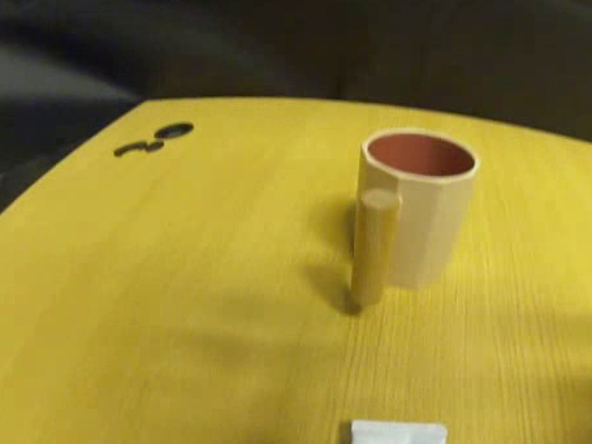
| farther from lens, the surface at (282, 9) or the surface at (531, 29) | The surface at (282, 9) |
| sensor-to-surface at (534, 59) distance | 0.450 m |
| range to the surface at (540, 211) | 0.357 m |
| depth at the surface at (34, 371) | 0.228 m |
| distance camera to the surface at (547, 399) | 0.189 m |
| the surface at (215, 285) distance from viewpoint | 0.288 m |
| Euclidean distance the surface at (540, 211) to the surface at (282, 9) | 0.430 m |
